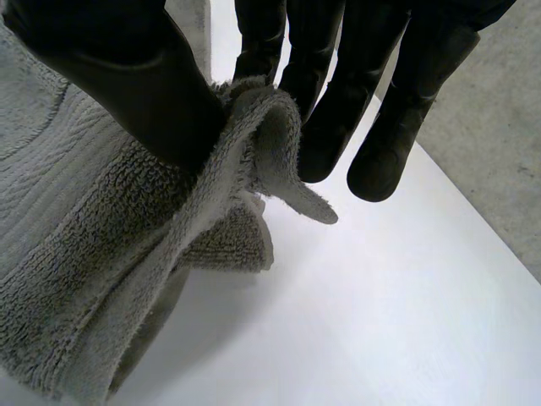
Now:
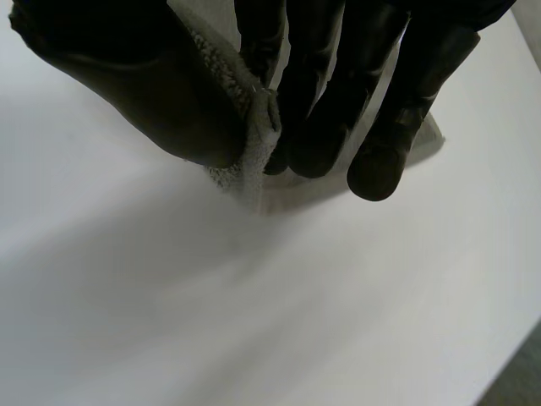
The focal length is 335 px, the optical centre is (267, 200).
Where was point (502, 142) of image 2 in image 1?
[459, 252]
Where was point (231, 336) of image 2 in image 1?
out of view
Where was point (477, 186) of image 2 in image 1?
[462, 304]
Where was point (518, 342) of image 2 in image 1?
out of view
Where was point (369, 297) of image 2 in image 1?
out of view
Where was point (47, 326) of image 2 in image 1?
out of view
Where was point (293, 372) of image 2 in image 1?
out of view
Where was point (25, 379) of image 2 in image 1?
out of view
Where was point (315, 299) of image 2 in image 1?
out of view
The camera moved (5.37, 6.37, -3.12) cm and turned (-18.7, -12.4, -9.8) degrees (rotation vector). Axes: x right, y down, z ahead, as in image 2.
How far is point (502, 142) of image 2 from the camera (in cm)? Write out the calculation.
Match in image 1: (459, 252)
Lens distortion: small
Without the rotation = (459, 252) rotated by (18.7, 12.4, 9.8) degrees = (562, 185)
Shift in x = 562 - 502 = 60 px
Pixels from centre = 562 - 267 = 295 px
Depth = (focal length × move right - pixels from centre × move ahead) / shift = (335 × 5.37 - 295 × (-3.12)) / 60 = (1798.95 - (-920.4)) / 60 = 2719.35 / 60 = 45.3 cm
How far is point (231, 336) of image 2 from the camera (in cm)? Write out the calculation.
Match in image 1: out of view, so can't triangulate
Estimated depth ≈ 23.5 cm
